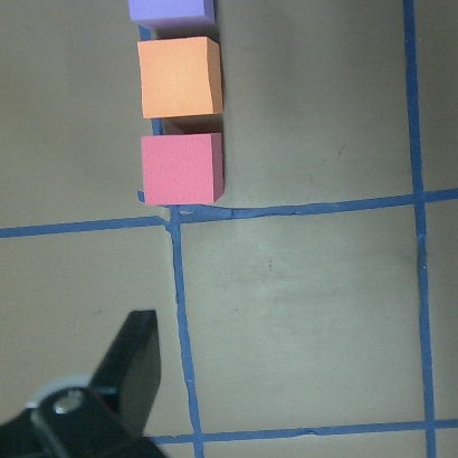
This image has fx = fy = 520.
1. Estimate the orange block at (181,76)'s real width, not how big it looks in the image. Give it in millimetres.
Approx. 69 millimetres
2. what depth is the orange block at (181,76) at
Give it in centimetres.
Approx. 43.5 centimetres
